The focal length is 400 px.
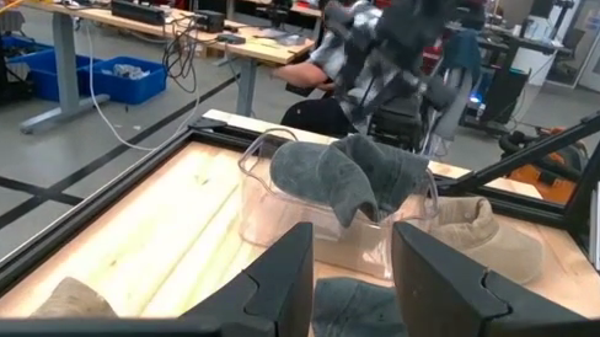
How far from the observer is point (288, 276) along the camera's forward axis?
7.4 centimetres

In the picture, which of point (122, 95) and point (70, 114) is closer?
point (70, 114)

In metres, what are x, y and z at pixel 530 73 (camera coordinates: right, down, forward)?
(2.241, -0.926, 3.756)

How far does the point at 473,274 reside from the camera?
2.77 inches

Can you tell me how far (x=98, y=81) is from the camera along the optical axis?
3.171 metres

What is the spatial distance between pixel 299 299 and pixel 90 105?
336.3cm

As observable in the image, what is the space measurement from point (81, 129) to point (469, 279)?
303.5cm

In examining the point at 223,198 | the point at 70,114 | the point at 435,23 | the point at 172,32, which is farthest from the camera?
the point at 70,114

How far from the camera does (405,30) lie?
1.405ft

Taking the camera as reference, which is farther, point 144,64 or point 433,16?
point 144,64

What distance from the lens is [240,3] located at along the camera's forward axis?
4.537 meters

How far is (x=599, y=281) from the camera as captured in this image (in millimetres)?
588

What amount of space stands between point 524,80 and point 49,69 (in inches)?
160.25

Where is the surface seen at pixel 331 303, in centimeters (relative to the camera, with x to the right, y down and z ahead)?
(3.2, 13.8, 40.5)

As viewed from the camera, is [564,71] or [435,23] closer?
[435,23]

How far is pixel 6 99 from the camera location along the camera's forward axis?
2.833m

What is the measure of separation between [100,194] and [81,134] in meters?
2.418

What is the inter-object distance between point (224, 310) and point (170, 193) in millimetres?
569

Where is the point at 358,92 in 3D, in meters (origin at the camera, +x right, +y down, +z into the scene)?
(0.070, -0.090, 0.472)

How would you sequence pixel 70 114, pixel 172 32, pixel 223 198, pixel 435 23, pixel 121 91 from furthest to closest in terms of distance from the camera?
pixel 121 91 > pixel 70 114 > pixel 172 32 > pixel 223 198 > pixel 435 23

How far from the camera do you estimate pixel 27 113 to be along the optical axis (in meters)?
2.780

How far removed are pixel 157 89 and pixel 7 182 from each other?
1.645m

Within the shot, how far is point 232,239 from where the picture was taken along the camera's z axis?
53.2cm
